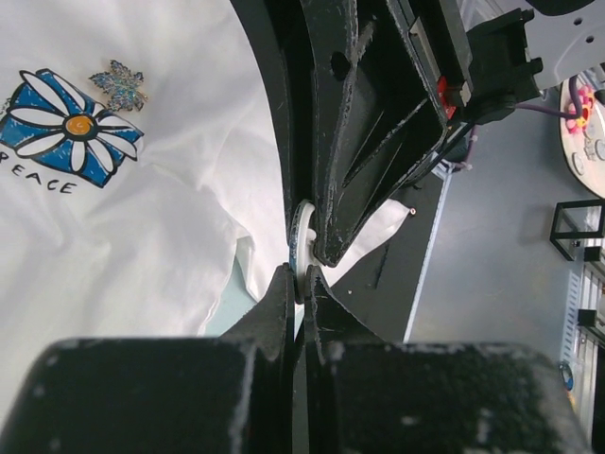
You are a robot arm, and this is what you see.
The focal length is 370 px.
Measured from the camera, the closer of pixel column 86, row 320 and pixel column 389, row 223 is pixel column 86, row 320.
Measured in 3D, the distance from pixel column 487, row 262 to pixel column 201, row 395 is 53.9 cm.
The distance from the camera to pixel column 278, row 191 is 34.3 cm.
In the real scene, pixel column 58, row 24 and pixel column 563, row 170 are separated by 75.6 cm, point to point.
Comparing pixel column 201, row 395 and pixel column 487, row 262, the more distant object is pixel column 487, row 262.
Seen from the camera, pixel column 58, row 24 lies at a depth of 26.4 cm.
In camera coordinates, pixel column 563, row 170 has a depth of 65.9 cm.
